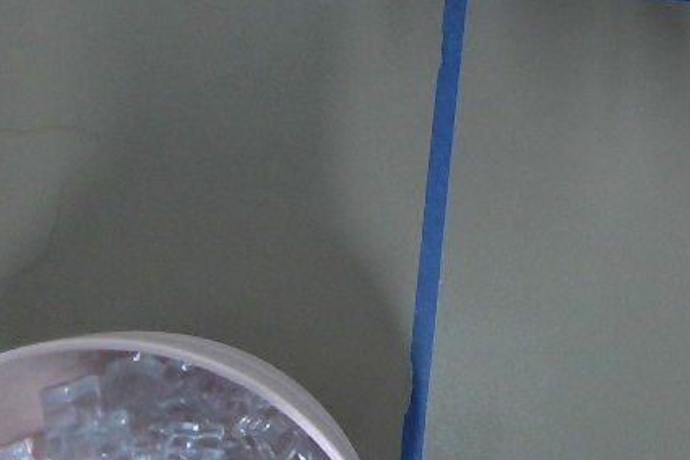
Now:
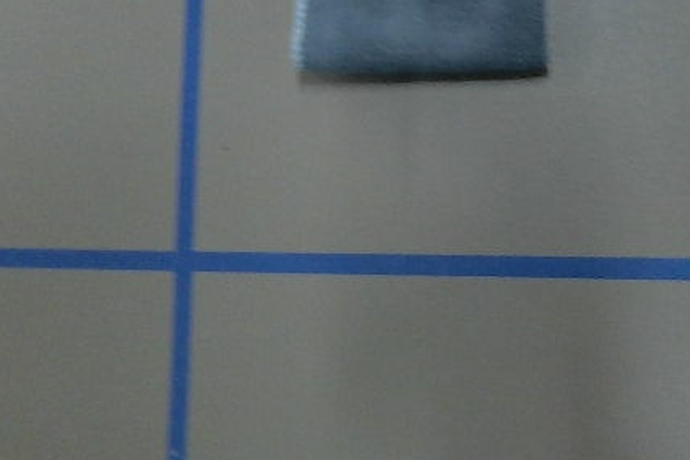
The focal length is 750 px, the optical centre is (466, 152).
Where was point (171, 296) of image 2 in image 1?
out of view
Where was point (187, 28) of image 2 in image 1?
out of view
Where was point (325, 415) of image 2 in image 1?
out of view
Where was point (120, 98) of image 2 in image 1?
out of view
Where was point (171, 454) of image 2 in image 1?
out of view
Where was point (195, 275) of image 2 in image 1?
out of view
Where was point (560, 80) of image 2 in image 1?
out of view
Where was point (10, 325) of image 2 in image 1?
out of view
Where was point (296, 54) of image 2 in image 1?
out of view
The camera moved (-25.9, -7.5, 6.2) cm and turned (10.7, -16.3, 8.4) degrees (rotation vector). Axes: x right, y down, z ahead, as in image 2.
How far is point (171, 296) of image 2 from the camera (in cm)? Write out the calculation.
Match in image 1: out of view, so can't triangulate
Depth ≈ 40.6 cm
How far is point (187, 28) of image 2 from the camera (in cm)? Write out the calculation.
Match in image 1: out of view, so can't triangulate
Depth ≈ 42.6 cm
